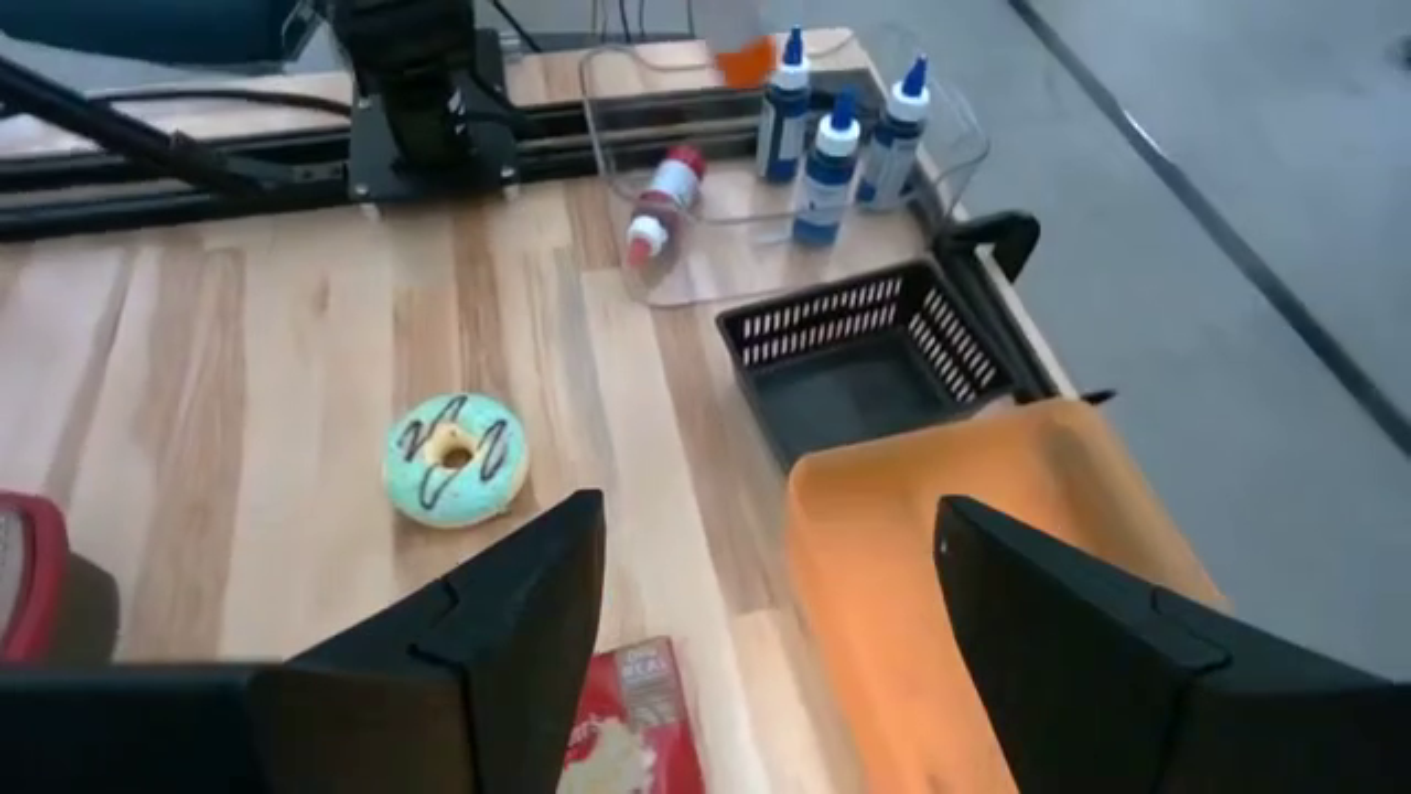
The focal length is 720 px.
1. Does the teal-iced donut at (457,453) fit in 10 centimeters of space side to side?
Yes
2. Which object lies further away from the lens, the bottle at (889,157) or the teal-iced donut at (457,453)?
The bottle is more distant.
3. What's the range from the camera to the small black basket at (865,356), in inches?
19.7 inches or so.
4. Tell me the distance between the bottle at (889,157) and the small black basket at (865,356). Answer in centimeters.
My estimate is 15.5 centimeters.
